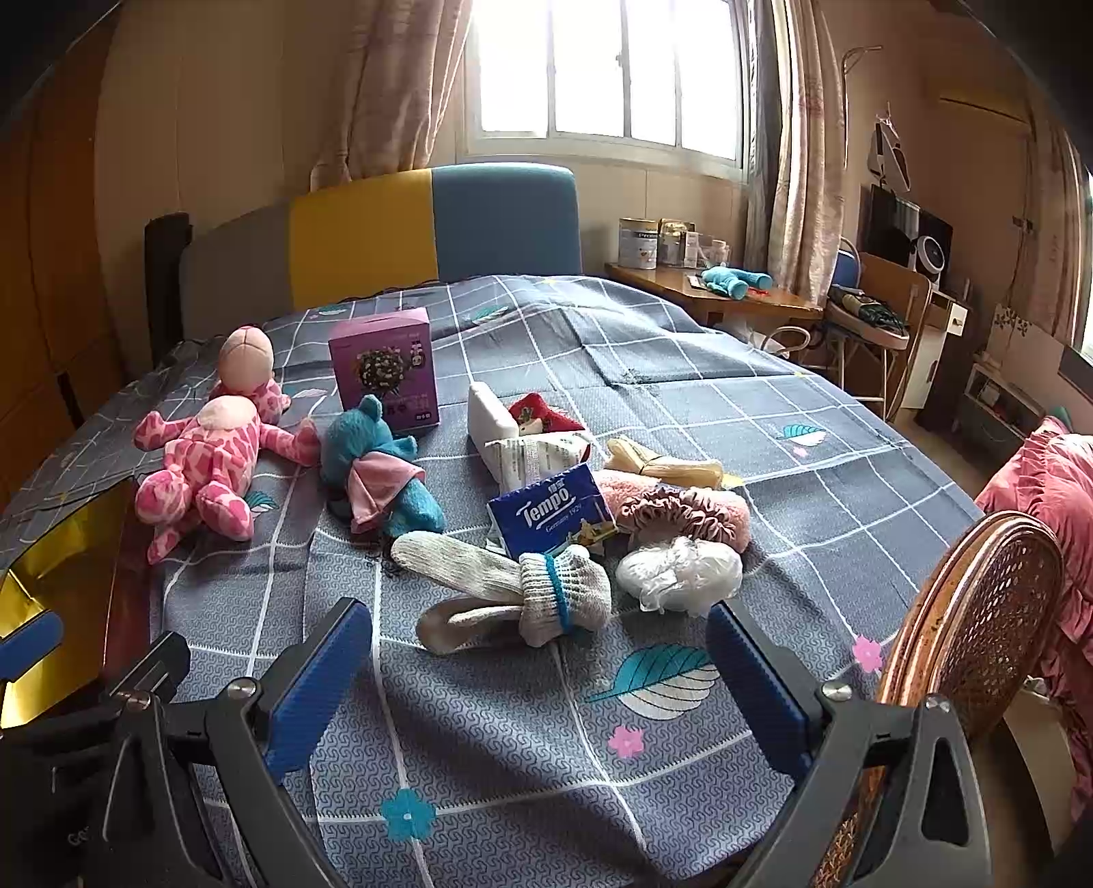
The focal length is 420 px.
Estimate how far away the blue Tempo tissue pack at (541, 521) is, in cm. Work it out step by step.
Actual size ≈ 7.2 cm
Opposite edges: (502, 537), (602, 497)
Size in the image = √((602 - 502)² + (537 - 497)²) = 108 px
Distance from the camera = focal length × actual size / size in the image = 420 × 7.2 / 108 = 28.0 cm
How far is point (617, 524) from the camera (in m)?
0.277
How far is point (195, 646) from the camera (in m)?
0.200
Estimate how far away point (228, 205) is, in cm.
81.9
